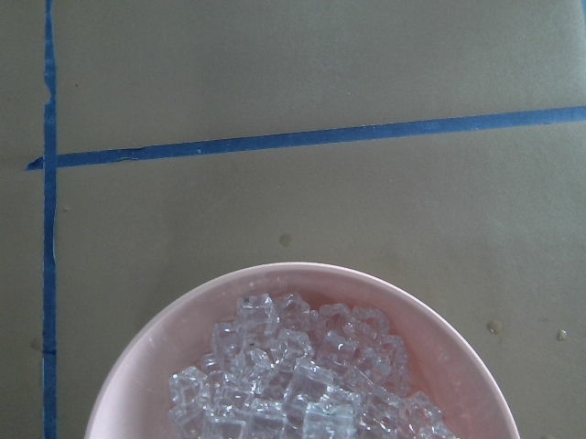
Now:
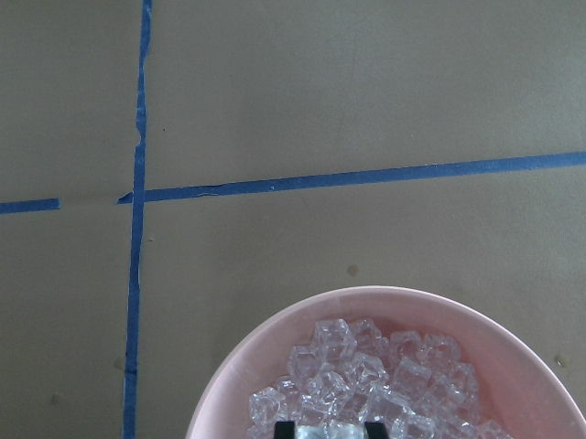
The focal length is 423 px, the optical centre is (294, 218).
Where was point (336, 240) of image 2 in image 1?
[268, 208]
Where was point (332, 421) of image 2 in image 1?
[256, 400]
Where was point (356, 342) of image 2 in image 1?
[279, 319]
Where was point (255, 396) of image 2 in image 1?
[174, 377]
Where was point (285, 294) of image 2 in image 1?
[213, 266]
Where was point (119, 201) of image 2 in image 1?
[28, 167]
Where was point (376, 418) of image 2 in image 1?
[300, 397]
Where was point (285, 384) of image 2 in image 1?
[209, 362]
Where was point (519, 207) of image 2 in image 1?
[458, 170]
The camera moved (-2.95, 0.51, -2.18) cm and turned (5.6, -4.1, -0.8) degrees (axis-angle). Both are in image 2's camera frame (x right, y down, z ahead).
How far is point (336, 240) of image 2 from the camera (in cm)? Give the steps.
In image 1: (268, 208)
Lens distortion: small
With the camera's turn undone = (268, 208) rotated by (-5.6, 4.1, 0.8) degrees = (298, 249)
Disparity in x = 298 - 336 = -38 px
Pixels from centre = 298 - 294 = 4 px
Depth = (focal length * move right - pixels from centre * move ahead) / disparity = (423 * (-2.95) - 4 * (-2.18)) / (-38) = (-1247.85 - (-8.72)) / (-38) = -1239.13 / (-38) = 32.6 cm
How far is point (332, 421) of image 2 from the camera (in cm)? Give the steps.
In image 1: (256, 400)
Lens distortion: small
With the camera's turn undone = (256, 400) rotated by (-5.6, 4.1, 0.8) degrees = (282, 450)
Disparity in x = 282 - 332 = -50 px
Pixels from centre = 282 - 294 = -12 px
Depth = (focal length * move right - pixels from centre * move ahead) / disparity = (423 * (-2.95) - (-12) * (-2.18)) / (-50) = (-1247.85 - 26.16) / (-50) = -1274.01 / (-50) = 25.5 cm
